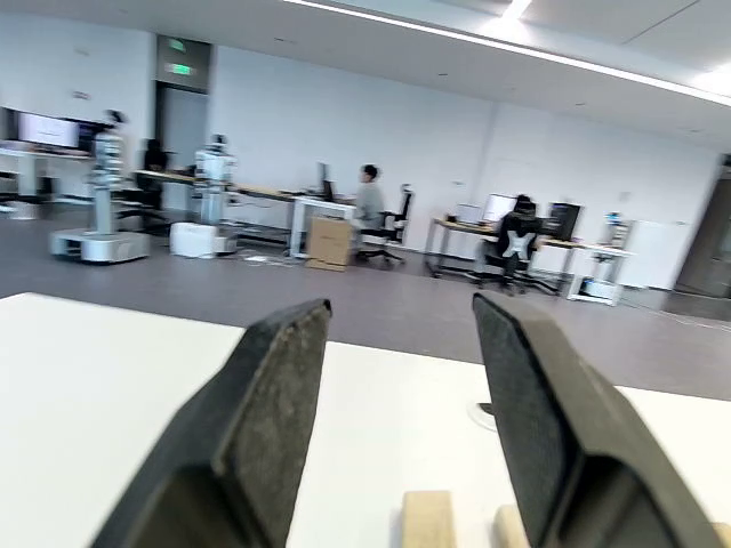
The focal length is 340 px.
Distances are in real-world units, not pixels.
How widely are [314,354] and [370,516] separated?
23.8 cm

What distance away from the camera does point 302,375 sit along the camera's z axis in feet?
0.25

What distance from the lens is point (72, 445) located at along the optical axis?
0.28 meters

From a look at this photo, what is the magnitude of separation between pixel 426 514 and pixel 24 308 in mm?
572

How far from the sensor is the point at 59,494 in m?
0.24

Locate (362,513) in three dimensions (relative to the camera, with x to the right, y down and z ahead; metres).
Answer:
(-0.019, 0.171, 0.268)

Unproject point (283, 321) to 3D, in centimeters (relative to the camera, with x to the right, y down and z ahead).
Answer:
(-2.2, 0.6, 7.3)

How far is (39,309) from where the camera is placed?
46.3cm

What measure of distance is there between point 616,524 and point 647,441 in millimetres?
13

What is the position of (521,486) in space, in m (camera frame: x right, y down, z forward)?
(0.027, 0.039, 0.069)

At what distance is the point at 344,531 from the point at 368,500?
0.110ft

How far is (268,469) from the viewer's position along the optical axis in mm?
62

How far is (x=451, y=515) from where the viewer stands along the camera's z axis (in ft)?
0.83

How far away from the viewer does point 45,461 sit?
0.26 meters

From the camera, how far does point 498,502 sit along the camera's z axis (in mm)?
304

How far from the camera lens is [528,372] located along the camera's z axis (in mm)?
64
